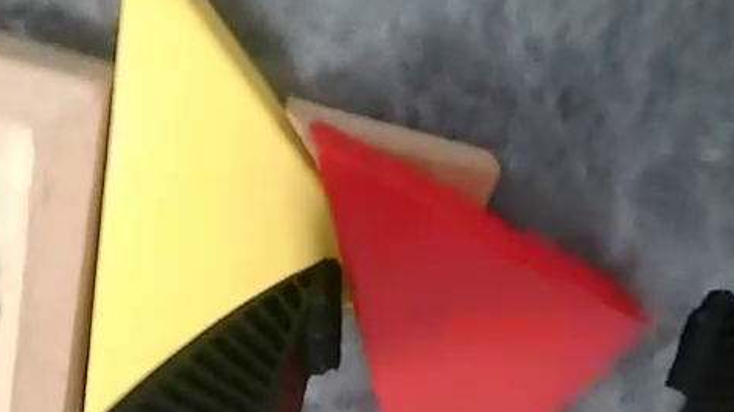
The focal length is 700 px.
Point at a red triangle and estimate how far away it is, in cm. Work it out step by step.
Location: (457, 325)
Opposite edges: (360, 332), (602, 272)
Span in pixels = sqrt((602 - 360)**2 + (332 - 272)**2) = 249 px
Physical span ~ 4.4 cm
Distance from the camera = focal length * physical span / span in pixels = 700 * 4.4 / 249 = 12.4 cm
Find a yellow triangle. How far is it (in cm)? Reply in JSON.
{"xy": [192, 202], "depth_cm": 11.7}
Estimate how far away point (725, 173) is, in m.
0.119
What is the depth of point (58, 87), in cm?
10.6
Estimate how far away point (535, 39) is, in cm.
11.1
